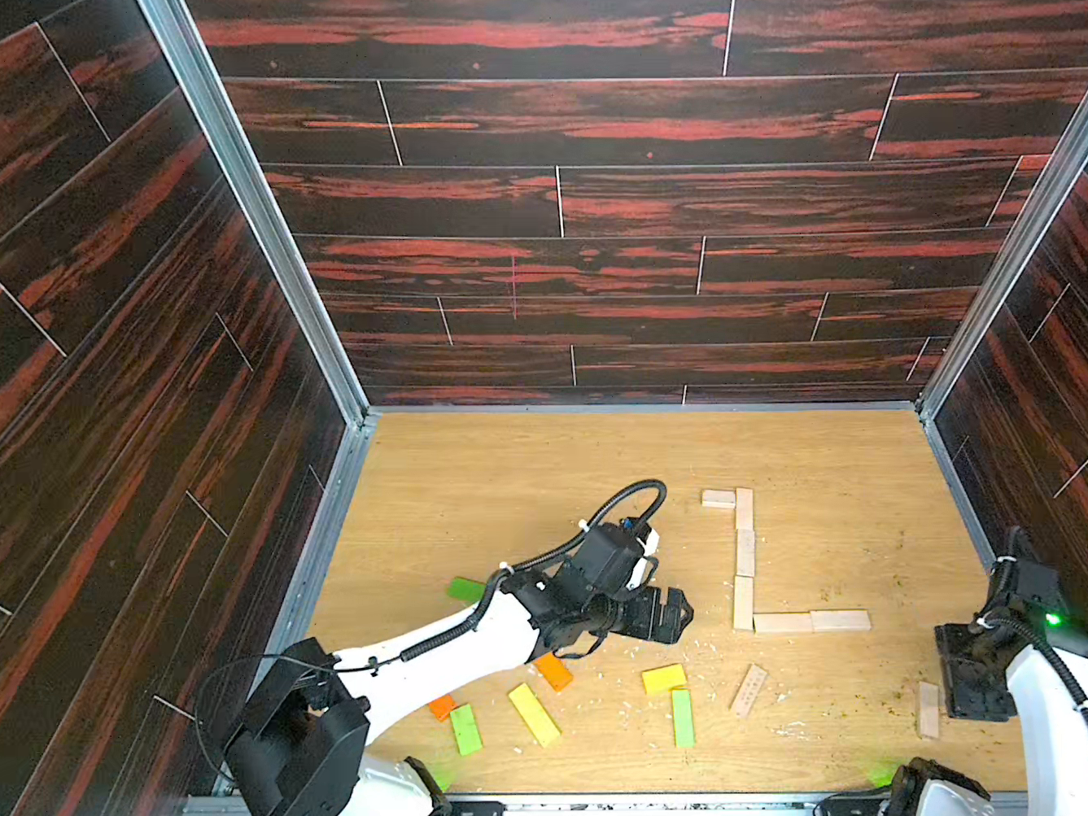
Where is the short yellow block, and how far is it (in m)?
(666, 678), 0.866 m
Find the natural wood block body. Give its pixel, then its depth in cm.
(744, 585), 96.0 cm
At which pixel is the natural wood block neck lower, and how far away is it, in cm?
(745, 544), 100.6 cm
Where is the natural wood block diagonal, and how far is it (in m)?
(779, 622), 0.915 m
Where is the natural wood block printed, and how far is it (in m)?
(750, 690), 0.852 m
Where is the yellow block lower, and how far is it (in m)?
(527, 704), 0.844 m
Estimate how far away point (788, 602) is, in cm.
95.4
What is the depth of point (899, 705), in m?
0.849
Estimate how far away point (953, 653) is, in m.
0.710
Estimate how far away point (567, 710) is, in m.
0.848
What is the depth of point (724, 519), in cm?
104.5
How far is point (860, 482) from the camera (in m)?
1.108
